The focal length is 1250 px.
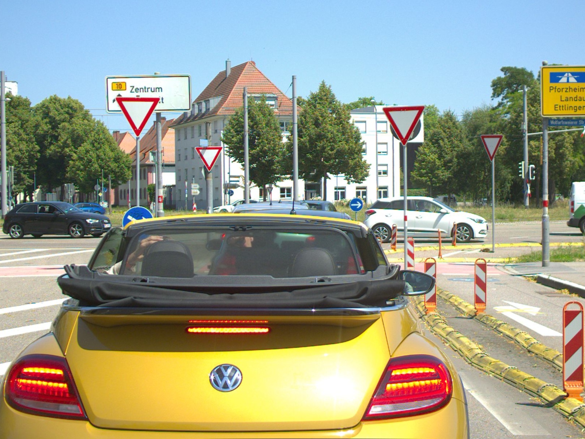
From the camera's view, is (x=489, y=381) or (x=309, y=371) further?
(x=489, y=381)

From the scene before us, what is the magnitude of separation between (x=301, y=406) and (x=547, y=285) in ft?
63.0

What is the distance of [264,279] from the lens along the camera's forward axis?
5573 millimetres

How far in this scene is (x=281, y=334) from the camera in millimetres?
4277

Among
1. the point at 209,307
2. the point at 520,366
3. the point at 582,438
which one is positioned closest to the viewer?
the point at 209,307

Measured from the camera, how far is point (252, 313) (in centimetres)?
468

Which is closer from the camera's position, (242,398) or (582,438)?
(242,398)

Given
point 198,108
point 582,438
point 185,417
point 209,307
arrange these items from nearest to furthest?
point 185,417 → point 209,307 → point 582,438 → point 198,108

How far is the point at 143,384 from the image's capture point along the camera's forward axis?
14.0 ft

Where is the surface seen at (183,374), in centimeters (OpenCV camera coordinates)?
(-38, 53, 433)

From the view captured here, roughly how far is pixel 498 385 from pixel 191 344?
6.48 metres

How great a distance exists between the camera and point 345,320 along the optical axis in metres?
4.60

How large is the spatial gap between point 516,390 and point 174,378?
642 centimetres

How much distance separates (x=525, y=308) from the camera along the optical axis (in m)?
17.9

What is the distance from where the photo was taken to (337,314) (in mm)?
4597

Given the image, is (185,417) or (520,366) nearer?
(185,417)

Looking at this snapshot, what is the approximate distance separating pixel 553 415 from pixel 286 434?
520 centimetres

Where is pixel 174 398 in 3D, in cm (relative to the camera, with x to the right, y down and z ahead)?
(-40, 60, 423)

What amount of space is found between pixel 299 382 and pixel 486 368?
23.9ft

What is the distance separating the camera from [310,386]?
13.9 ft

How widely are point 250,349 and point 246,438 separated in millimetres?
400

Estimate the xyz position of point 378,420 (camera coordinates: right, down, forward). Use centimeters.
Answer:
(29, 67, 422)

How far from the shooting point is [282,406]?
13.8ft
